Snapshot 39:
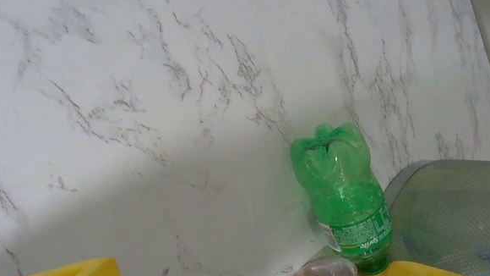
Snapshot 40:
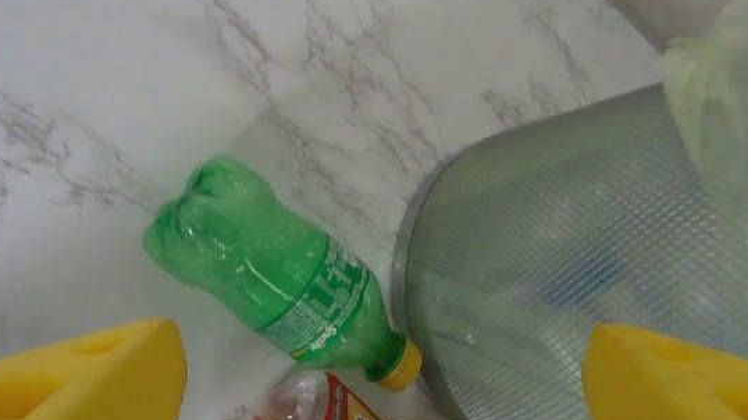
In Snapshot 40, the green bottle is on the left.
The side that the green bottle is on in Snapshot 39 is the right.
